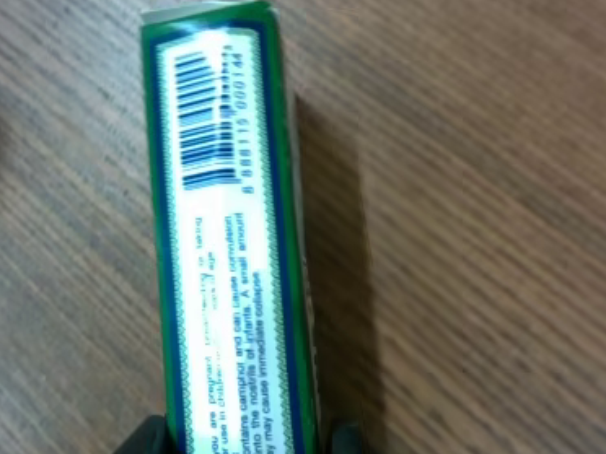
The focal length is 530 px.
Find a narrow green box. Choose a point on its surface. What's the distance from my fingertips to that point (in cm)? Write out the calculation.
Where the fingertips would meet: at (247, 441), depth ≈ 9.5 cm
Narrow green box: at (223, 152), depth ≈ 8.4 cm
Ahead = object depth − fingertip depth = 8.4 − 9.5 = -1.1 cm
Right of the fingertips ≈ -0.4 cm
Down from the fingertips ≈ -5.0 cm
Straight-line distance = √(ahead² + right² + down²) = √((-1.1)² + (-0.4)² + (-5.0)²) = 5.1 cm
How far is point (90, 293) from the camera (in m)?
0.126
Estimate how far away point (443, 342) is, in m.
0.109
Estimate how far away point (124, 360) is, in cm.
12.2
